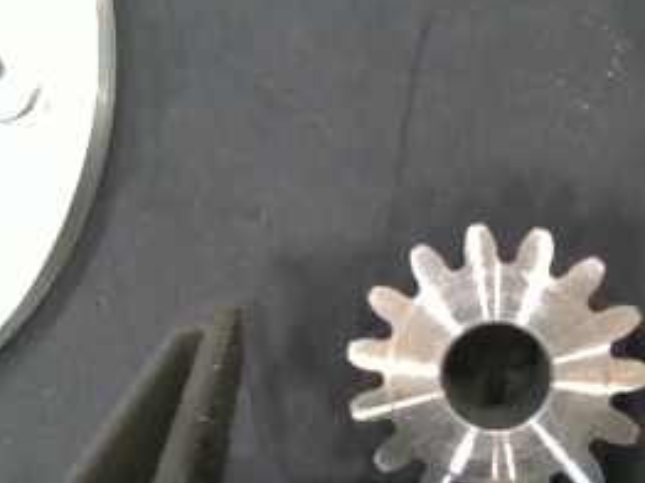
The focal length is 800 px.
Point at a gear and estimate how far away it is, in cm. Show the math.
Location: (496, 363)
Endpoints: (464, 482), (543, 233)
Size in the image = √((543 − 464)² + (482 − 233)²) = 261 px
Physical size ≈ 3.7 cm
Depth = focal length × physical size ÷ size in the image = 800 × 3.7 ÷ 261 = 11.3 cm
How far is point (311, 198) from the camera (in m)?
0.136
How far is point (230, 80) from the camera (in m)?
0.135
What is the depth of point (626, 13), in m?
0.126
